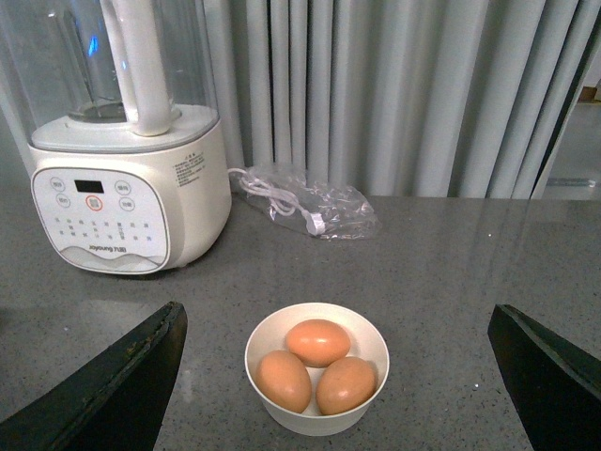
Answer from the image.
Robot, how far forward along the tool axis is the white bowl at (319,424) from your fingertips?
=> 8.7 cm.
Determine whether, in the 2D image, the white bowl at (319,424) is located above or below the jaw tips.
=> Below.
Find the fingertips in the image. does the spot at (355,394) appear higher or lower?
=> Lower.
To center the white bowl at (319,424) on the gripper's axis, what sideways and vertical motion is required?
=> 0.5 cm to the right; 18.7 cm down.
